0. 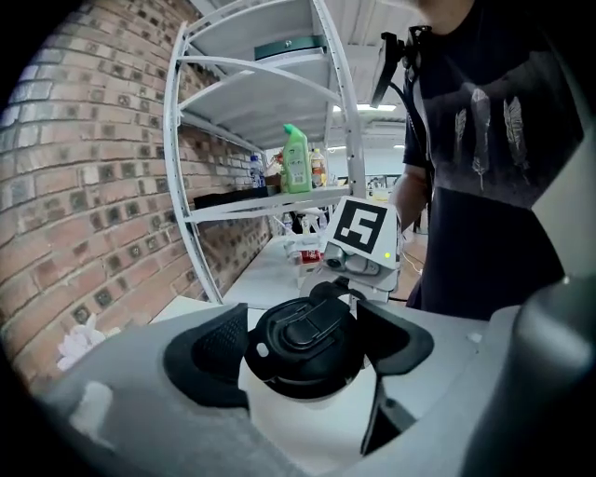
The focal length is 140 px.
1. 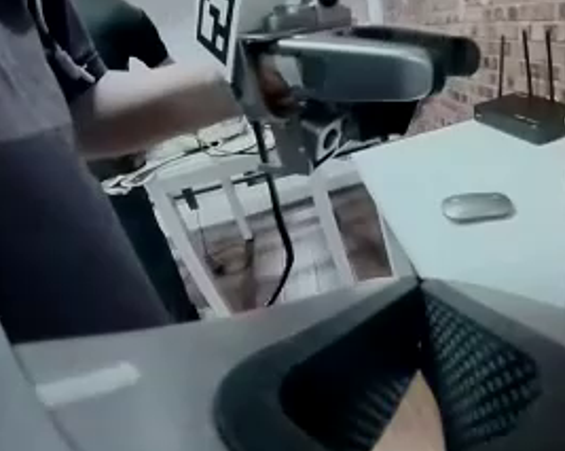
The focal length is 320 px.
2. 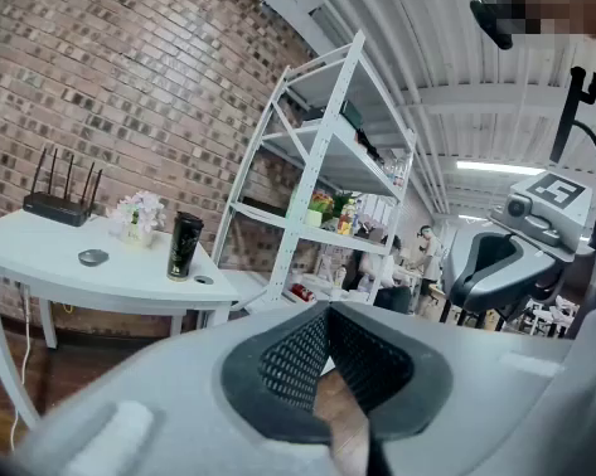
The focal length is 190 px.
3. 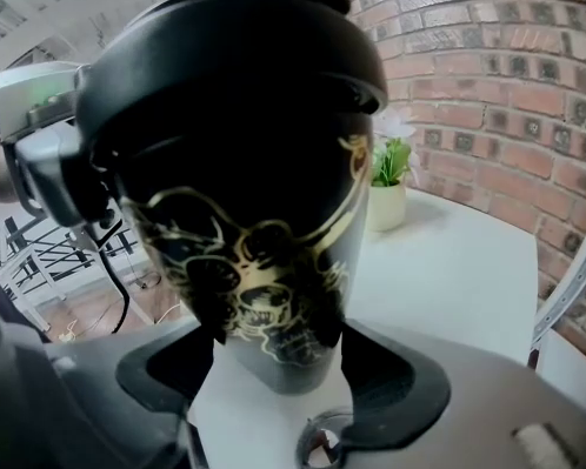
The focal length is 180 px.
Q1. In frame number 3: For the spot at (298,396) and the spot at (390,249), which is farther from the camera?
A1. the spot at (390,249)

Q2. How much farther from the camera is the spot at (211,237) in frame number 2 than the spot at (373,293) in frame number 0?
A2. 952 millimeters

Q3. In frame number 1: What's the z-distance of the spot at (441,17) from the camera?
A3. 1113 millimeters

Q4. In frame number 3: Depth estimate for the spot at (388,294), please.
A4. 194 millimeters

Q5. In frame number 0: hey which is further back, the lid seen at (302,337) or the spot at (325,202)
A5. the spot at (325,202)

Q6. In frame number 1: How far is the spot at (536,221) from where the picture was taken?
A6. 356 millimeters

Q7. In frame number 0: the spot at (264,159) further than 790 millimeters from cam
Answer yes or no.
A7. yes

